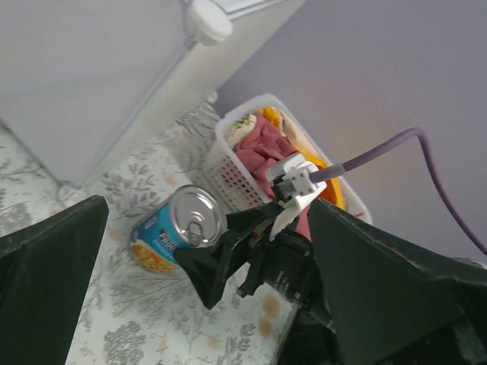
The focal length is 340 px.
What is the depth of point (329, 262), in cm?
12.3
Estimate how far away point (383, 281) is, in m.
0.09
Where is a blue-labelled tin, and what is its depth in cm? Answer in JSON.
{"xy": [189, 221], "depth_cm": 40.4}
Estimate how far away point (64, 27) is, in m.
0.31
